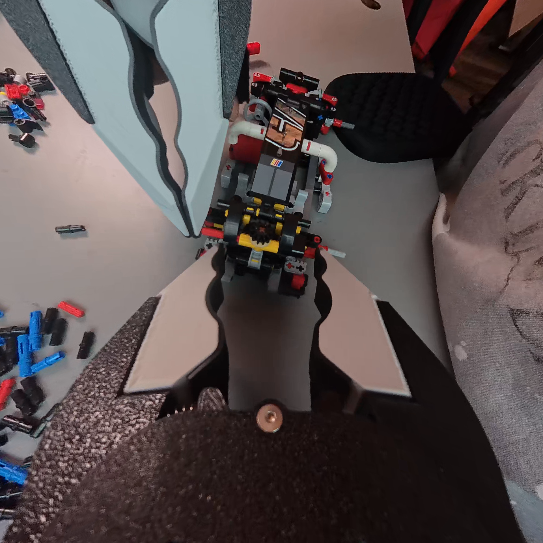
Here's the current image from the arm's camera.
1. how far away is pixel (385, 252) from the camera in this shot
Answer in cm. Roughly is fine. Leave out the unit.
21
2. Would you say pixel (139, 333) sits under 15 centimeters away from the camera?
Yes.
3. Is pixel (90, 319) nearer to the camera than pixel (102, 87), or the other way round?
pixel (102, 87)
4. Of pixel (256, 85) and pixel (96, 345), which lies nearer to the camera?
pixel (96, 345)
